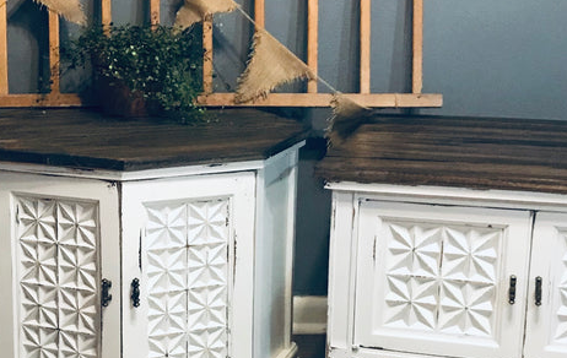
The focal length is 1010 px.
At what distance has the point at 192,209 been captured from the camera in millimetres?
2037

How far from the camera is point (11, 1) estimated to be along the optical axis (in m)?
2.48

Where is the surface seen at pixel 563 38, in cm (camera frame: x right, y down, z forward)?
(69, -35, 264)

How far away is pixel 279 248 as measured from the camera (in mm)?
2271

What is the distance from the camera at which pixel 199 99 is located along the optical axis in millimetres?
2437

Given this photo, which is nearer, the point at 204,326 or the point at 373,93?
the point at 204,326

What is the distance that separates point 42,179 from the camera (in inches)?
78.1

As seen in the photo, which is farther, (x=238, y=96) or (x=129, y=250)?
(x=238, y=96)

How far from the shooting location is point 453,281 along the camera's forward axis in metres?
2.06

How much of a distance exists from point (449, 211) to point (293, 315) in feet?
2.86

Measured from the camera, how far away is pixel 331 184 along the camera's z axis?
2.03 m

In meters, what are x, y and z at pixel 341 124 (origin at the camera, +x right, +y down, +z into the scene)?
(0.14, -0.13, 2.50)

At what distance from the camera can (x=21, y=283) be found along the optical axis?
2.07 metres

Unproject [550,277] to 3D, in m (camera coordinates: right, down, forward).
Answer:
(0.51, 0.19, 2.03)

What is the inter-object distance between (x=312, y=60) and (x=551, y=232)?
0.78m

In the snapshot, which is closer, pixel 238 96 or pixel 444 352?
pixel 444 352

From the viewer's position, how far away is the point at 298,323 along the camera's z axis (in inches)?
110

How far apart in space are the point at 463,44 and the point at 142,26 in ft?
2.67

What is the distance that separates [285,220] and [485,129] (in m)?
0.50

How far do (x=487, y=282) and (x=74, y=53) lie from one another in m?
1.12

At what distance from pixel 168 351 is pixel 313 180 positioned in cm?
78
